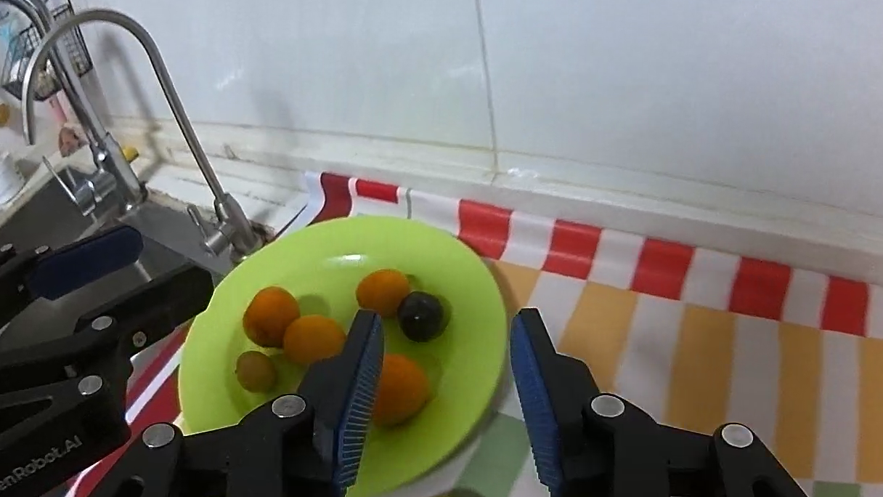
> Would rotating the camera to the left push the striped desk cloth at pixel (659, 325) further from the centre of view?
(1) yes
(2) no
1
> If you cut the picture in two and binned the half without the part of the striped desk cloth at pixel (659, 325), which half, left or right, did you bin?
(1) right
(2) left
2
